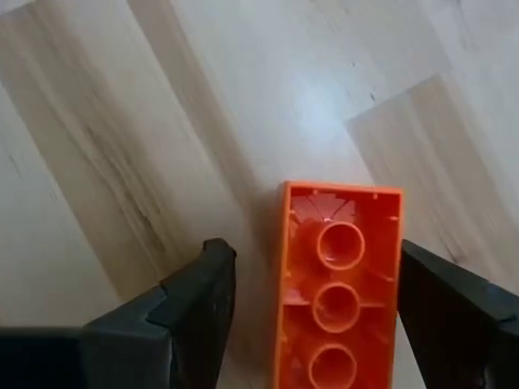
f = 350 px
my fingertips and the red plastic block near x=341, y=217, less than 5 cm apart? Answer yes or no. Yes
